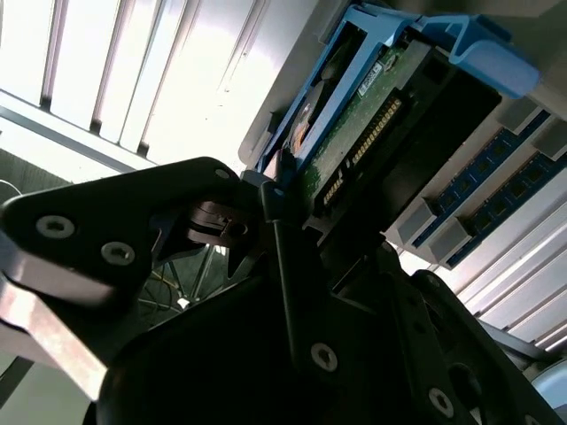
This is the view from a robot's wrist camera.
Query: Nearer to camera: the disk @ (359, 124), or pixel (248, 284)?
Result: Pixel (248, 284)
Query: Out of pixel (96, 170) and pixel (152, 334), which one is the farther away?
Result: Pixel (96, 170)
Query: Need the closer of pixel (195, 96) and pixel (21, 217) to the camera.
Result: Pixel (21, 217)
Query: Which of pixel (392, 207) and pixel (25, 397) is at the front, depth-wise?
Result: Pixel (392, 207)
